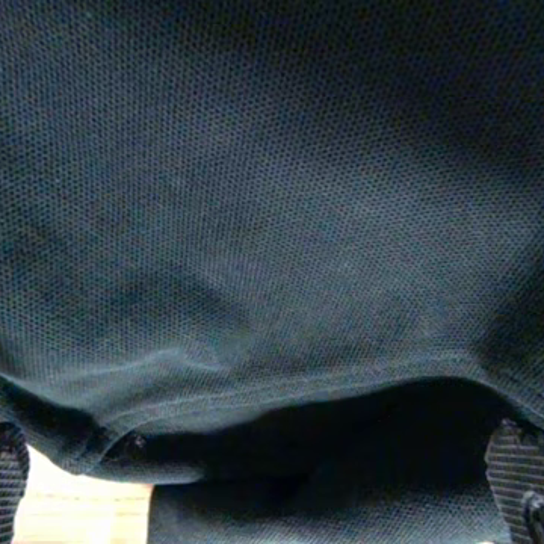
To line up on the black fabric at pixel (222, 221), the camera view shows the gripper should go up.
The approach-axis offset between the TCP and the black fabric is 18 mm.
Measured sideways from the fingers, the position of the black fabric is 6 mm to the left.
